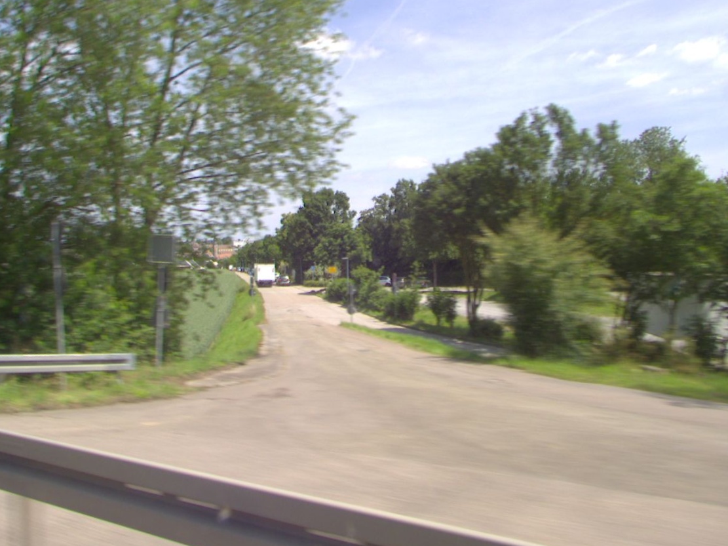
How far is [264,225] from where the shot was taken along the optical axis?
19.6 m

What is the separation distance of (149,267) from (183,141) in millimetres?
3142

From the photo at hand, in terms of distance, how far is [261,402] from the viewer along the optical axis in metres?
10.7

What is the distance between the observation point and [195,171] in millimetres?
18027

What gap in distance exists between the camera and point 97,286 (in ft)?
45.3

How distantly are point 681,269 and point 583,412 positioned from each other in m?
17.2

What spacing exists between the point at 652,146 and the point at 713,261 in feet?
184

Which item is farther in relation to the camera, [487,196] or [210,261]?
[487,196]

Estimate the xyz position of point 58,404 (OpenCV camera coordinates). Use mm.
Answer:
(-5020, 2079, 10234)

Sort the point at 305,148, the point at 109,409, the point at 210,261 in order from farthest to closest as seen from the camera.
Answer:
the point at 210,261, the point at 305,148, the point at 109,409

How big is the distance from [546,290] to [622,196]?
1188 centimetres

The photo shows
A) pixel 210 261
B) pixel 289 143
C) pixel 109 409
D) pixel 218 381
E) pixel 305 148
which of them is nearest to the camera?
pixel 109 409

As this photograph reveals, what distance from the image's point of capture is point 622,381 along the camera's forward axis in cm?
1352

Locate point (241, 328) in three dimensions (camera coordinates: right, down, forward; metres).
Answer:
(-7.82, 3.38, 40.42)

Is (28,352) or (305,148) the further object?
(305,148)

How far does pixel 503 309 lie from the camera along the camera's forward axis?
1807 cm

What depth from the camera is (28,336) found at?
1256 centimetres

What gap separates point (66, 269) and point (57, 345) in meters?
1.48

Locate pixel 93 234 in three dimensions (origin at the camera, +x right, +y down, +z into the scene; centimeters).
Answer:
(-611, -82, 1415)

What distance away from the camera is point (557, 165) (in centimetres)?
3018

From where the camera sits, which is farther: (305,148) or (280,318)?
(280,318)

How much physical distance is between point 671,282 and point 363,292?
104ft

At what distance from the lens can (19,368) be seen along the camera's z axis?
424 inches
